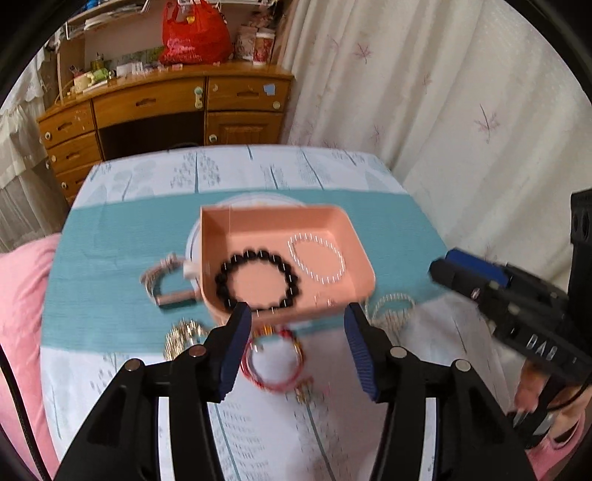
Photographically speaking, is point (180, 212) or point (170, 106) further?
point (170, 106)

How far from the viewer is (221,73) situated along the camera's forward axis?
2.047 ft

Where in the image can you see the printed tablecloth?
[105, 373]

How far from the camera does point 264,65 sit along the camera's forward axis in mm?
783

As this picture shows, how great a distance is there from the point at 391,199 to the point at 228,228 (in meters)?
0.313

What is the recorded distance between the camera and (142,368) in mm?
62

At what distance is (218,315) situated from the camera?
173mm

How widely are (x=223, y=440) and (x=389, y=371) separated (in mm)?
178

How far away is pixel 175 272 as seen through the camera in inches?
9.17

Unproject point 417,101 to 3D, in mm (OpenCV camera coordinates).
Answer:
(286, -347, 387)

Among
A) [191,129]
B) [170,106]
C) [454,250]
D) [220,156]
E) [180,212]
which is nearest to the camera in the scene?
[454,250]

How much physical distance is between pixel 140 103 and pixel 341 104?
29.31 inches

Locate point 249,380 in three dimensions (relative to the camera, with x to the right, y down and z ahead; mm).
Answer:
(-43, 122, 187)

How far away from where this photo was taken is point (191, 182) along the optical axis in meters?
0.323

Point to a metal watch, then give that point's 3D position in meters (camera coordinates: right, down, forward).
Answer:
(163, 278), at (-0.148, 0.030, 0.225)

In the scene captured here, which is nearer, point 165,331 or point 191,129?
point 165,331

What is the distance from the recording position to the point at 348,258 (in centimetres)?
27.9

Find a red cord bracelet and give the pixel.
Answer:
(272, 365)

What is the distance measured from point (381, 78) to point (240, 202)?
1.662 ft

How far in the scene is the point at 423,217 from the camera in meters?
0.405
